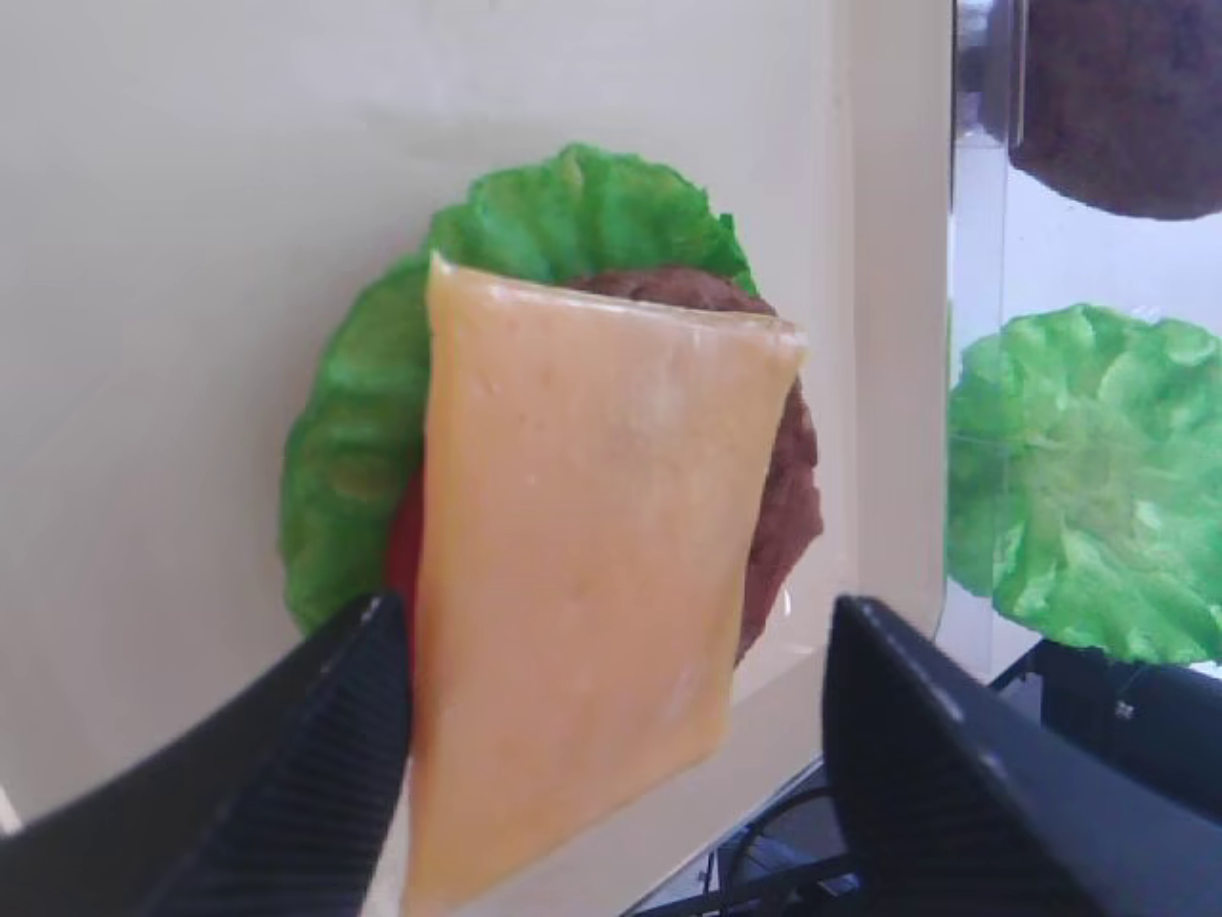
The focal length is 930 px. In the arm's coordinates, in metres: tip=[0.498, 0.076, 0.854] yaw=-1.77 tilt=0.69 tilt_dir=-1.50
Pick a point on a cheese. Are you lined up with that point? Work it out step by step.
Cheese: pixel (583, 575)
Where the gripper would land, going straight down: (567, 605)
Offset right in the image ~ 0.003 m
Offset up in the image ~ 0.004 m
Image right, in the arm's axes = (cos(yaw), sin(yaw)) = (cos(-1.77), sin(-1.77)) = (-0.198, -0.980)
Image up, in the arm's axes = (-sin(yaw), cos(yaw)) = (0.980, -0.198)
Move = offset right * image right + offset up * image up = 0.003 * (-0.198, -0.980) + 0.004 * (0.980, -0.198) = (0.003, -0.004) m
Target = tip + move = (0.498, 0.076) + (0.003, -0.004) = (0.501, 0.072) m
Distance to move = sqrt(0.003**2 + (-0.004)**2) = 0.005 m
Lined up (within 0.02 m)? 0.005 < 0.02, so yes
